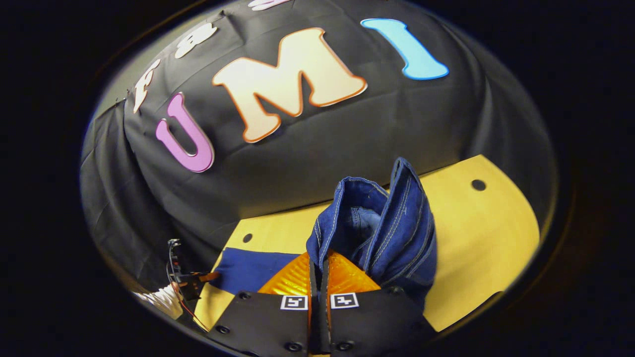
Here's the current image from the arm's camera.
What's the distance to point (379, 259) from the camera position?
106 millimetres

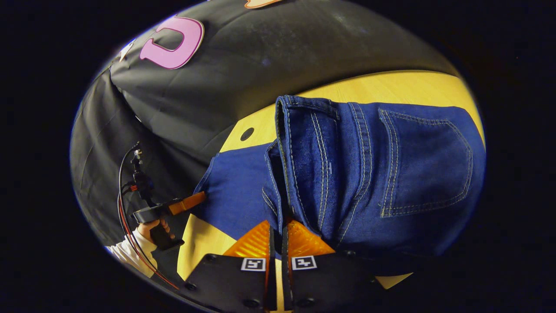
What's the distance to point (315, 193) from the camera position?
104 millimetres

